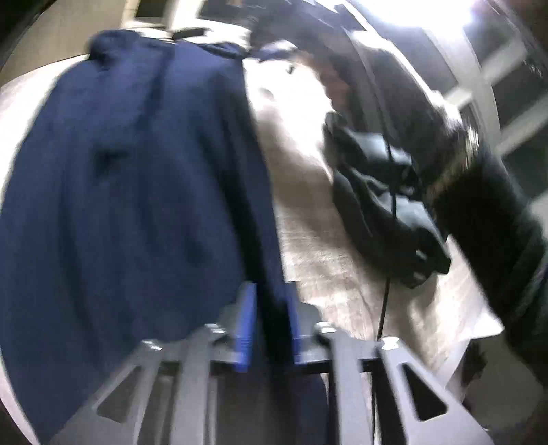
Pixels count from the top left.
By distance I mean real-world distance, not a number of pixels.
How far does the point at (338, 312) sit from the point at (300, 143)? Use a full sentence. Answer: The point at (338, 312) lies at a distance from the point at (300, 143) of about 21.2 cm.
Need depth of the point at (364, 211) from the camera. Answer in a sentence. Answer: The distance from the camera to the point at (364, 211) comes out to 22.5 cm.
The point at (377, 177) and the point at (227, 339): which is further from the camera? Use a full sentence. Answer: Of the point at (377, 177) and the point at (227, 339), the more remote from the camera is the point at (377, 177).
So is the point at (300, 143) further from the camera than 20 cm, would you say? Reply YES or NO. Answer: YES
Please report the distance between the lens and the point at (416, 349). Use a full sentence. Answer: From the look of it, the point at (416, 349) is 21.1 cm from the camera.
Range to the point at (338, 312)? Use a full sentence. Answer: From the look of it, the point at (338, 312) is 19.3 cm from the camera.
Range to the point at (369, 111)? Use a full sentence. Answer: The camera sees the point at (369, 111) at a depth of 20.3 cm.
